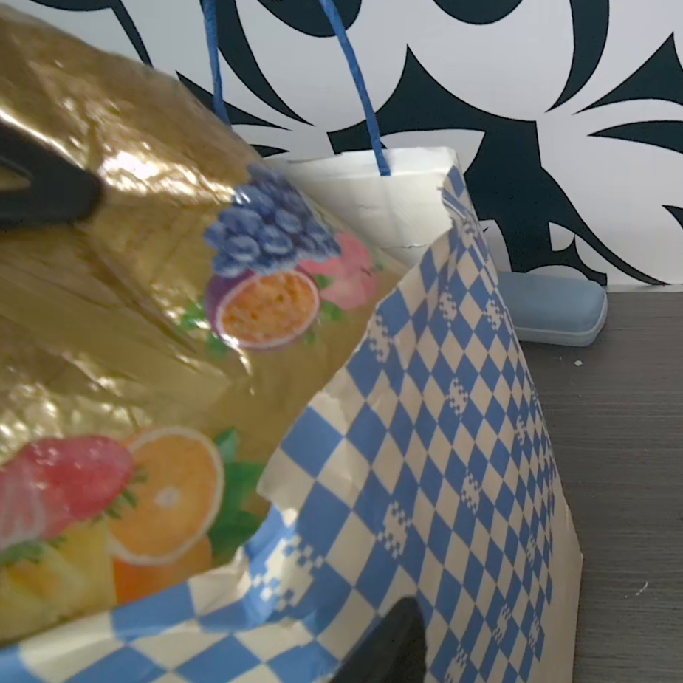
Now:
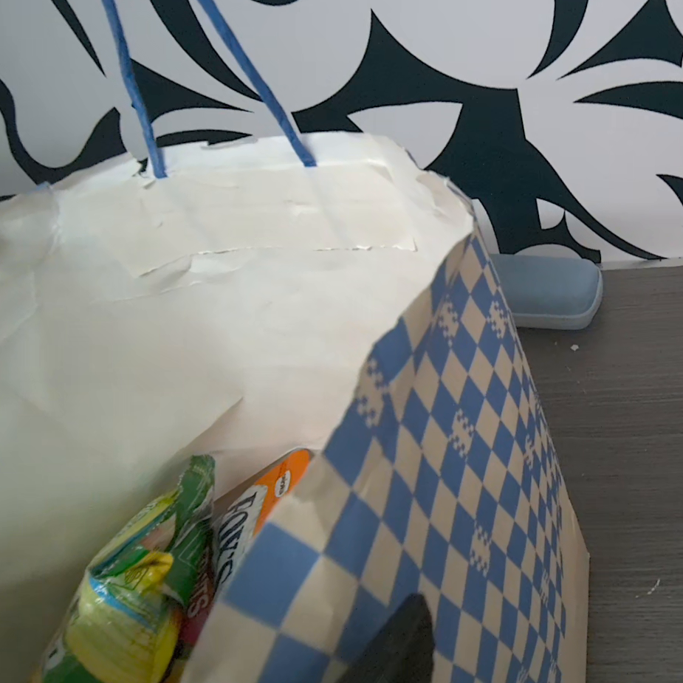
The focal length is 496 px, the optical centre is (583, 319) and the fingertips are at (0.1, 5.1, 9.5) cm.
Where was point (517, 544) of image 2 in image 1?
[506, 500]
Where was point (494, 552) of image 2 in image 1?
[483, 499]
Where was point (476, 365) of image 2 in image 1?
[472, 346]
